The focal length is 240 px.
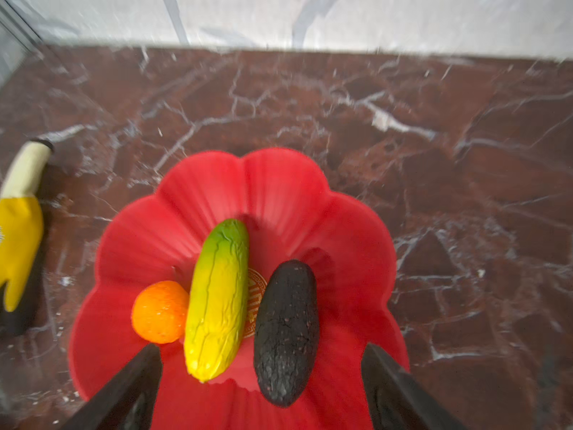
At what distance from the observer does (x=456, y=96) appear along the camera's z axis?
0.291 metres

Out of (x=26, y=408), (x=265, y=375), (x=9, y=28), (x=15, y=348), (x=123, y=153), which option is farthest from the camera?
(x=9, y=28)

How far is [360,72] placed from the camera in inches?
12.53

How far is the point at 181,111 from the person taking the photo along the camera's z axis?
0.326 meters

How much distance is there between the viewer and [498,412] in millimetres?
188

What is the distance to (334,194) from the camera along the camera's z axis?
0.669 feet

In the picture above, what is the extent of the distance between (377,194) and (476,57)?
8.00 inches

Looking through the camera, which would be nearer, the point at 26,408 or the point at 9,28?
the point at 26,408

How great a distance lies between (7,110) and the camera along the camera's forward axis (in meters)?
0.371

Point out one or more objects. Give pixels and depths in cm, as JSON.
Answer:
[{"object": "bowl", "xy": [295, 194], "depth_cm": 22.5}]

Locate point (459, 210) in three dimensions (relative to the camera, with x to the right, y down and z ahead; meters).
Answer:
(0.157, -0.004, 0.243)

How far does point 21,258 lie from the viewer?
238 mm

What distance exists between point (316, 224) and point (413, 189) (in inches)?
4.23

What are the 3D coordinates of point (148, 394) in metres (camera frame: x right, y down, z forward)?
(-0.048, 0.058, 0.079)

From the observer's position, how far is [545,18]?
29.6cm

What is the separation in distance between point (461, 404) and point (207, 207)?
252 mm

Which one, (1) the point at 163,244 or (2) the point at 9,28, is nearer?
(1) the point at 163,244

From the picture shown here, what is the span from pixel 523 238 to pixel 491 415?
0.133 meters
